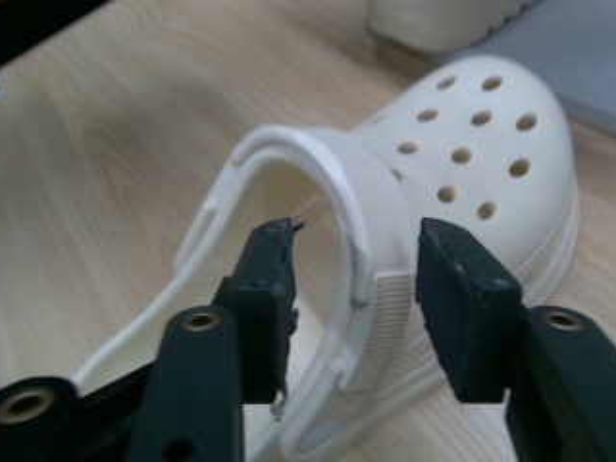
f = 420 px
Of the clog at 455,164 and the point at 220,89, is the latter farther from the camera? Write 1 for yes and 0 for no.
1
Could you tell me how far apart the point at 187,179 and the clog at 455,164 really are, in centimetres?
17.8
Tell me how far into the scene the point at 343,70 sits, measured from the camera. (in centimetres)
30.2
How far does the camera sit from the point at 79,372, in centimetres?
22.1
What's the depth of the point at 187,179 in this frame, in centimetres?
28.2
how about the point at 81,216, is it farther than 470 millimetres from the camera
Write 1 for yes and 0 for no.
0
